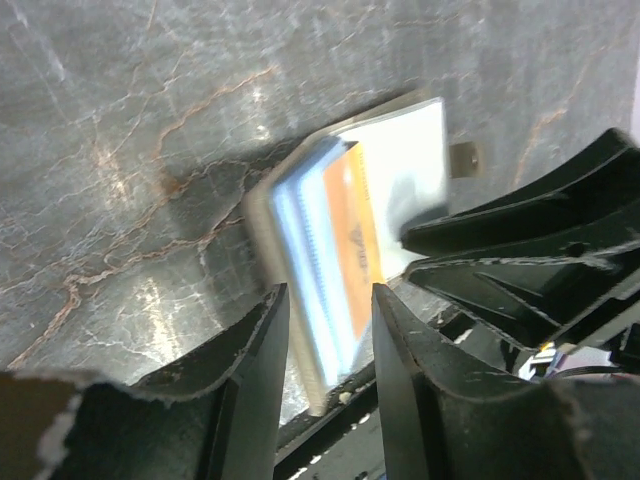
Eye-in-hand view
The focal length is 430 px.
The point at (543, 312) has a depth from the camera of 21.2 cm.
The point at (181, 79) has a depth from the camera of 16.1 cm.
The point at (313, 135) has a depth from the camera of 20.6 cm.
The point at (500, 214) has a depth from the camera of 22.8 cm.
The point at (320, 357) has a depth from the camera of 18.1 cm.
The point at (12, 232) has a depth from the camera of 13.6 cm.
